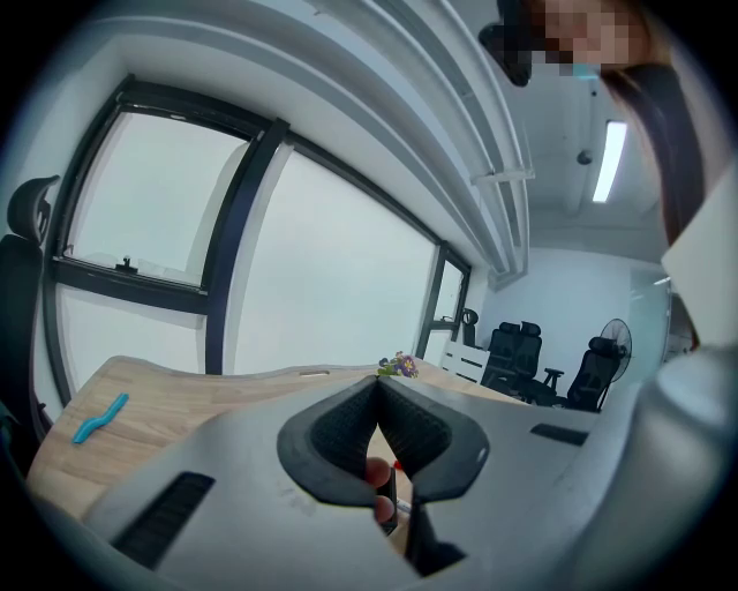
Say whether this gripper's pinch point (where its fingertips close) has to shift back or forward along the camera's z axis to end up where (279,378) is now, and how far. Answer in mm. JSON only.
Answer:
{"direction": "forward", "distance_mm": 385}

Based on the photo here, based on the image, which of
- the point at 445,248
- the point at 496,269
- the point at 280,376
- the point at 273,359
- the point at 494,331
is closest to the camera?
the point at 280,376

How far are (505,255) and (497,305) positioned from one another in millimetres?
1024

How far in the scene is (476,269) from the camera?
221.9 cm

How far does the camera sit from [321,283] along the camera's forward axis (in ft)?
3.157

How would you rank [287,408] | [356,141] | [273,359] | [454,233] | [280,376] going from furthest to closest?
[454,233] → [273,359] → [356,141] → [280,376] → [287,408]

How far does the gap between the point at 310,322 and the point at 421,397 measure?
966 mm

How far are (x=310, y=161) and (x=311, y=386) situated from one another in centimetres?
107.1

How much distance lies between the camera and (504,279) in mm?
2663

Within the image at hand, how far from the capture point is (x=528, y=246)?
1580 millimetres

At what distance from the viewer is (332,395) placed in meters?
0.077

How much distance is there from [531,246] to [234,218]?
3877 millimetres

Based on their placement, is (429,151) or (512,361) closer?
(429,151)

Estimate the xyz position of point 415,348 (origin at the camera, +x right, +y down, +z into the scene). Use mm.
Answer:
(440, 555, 1692)

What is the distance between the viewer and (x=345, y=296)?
1.086 m

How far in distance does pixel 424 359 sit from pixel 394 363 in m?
1.503

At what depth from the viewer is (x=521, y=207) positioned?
3.397 ft

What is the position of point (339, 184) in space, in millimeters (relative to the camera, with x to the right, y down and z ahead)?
(-195, -651, 925)

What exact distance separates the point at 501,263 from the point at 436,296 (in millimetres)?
1609

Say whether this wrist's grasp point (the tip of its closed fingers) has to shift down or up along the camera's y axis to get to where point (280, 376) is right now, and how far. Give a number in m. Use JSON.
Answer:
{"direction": "down", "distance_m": 0.224}

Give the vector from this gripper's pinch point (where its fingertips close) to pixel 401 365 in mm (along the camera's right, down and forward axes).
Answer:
(84, 171, 405)

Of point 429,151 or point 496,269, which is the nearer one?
point 429,151

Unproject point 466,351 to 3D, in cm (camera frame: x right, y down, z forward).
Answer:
(73.3, 45.3, 122.3)

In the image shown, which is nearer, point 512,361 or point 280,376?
point 280,376

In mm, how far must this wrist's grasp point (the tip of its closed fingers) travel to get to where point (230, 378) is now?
552

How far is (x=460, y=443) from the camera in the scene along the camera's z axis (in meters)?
0.042

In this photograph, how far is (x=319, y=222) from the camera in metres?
0.898
